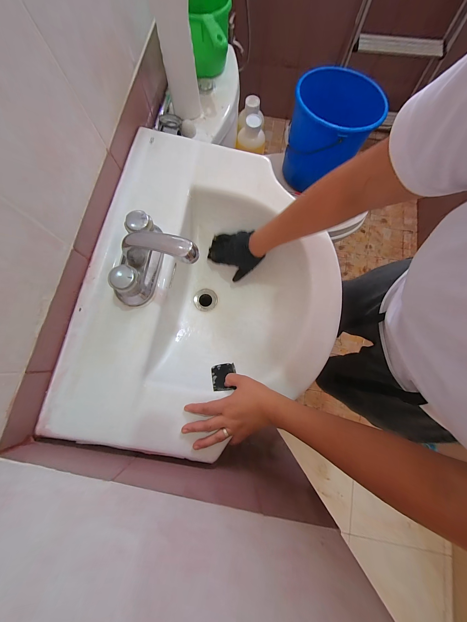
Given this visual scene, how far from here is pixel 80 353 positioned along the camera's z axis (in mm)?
387

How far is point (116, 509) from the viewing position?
248mm

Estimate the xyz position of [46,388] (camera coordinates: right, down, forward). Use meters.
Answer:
(-0.305, 0.126, 0.369)

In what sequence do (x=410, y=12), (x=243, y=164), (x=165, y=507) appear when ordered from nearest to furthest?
1. (x=165, y=507)
2. (x=243, y=164)
3. (x=410, y=12)

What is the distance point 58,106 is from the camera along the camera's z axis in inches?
12.18

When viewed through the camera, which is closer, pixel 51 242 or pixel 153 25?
pixel 51 242

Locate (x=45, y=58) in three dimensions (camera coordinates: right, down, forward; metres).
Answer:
(-0.233, -0.314, 0.282)

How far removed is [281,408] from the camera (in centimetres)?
35.5

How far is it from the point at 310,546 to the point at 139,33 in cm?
82.6

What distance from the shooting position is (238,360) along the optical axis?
490 millimetres

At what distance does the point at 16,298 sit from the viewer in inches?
11.78

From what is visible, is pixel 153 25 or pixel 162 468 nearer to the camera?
pixel 162 468

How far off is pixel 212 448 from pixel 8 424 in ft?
0.997

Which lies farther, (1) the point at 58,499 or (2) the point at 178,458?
(2) the point at 178,458

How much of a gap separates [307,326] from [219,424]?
0.255 m

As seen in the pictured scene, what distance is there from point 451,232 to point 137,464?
1.561 feet

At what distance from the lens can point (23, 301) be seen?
30.9 cm

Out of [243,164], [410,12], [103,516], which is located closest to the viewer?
[103,516]

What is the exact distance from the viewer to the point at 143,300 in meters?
0.427

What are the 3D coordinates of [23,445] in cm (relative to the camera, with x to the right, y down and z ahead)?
(-31.2, 20.0, 33.7)

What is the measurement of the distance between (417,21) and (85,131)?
1.455m

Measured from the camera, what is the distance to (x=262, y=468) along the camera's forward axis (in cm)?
40.8

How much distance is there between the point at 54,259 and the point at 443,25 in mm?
1685
